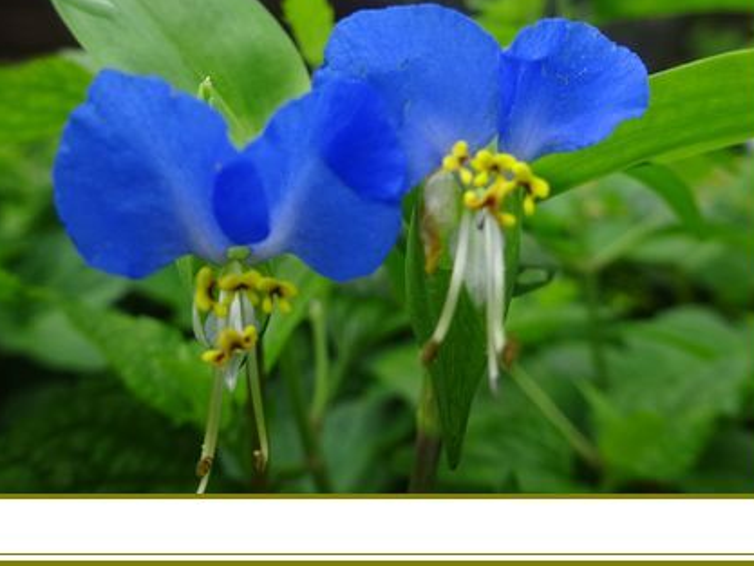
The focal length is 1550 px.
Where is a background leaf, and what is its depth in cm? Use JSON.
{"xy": [167, 17], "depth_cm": 11.2}
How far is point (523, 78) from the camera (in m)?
0.101
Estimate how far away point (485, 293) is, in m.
0.099
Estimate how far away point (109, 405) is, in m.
0.145
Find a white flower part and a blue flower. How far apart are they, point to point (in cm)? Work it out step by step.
White flower part: pixel (494, 295), depth ≈ 9.8 cm
Blue flower: pixel (228, 205), depth ≈ 9.7 cm
Difference in the image plane ≈ 1.8 cm
Depth difference = 9.8 − 9.7 = 0.1 cm
Total distance = √(difference in the image plane² + depth difference²) = √(1.8² + 0.1²) = 1.8 cm
